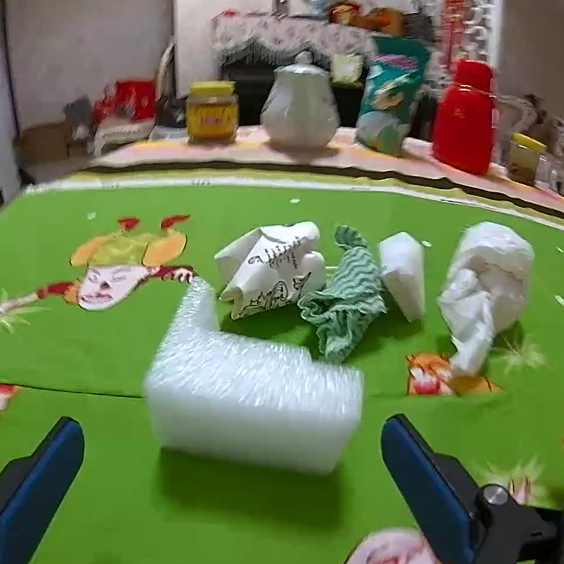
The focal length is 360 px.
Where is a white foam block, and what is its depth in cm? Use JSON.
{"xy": [251, 402], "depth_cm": 13.0}
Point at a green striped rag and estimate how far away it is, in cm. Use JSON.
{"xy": [343, 297], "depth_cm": 20.6}
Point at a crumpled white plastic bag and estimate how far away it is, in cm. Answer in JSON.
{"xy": [484, 284], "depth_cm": 20.7}
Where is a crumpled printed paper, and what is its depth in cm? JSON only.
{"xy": [269, 267], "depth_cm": 21.2}
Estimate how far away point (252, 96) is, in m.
1.784
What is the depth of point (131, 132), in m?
2.225
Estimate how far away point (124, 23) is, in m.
2.488
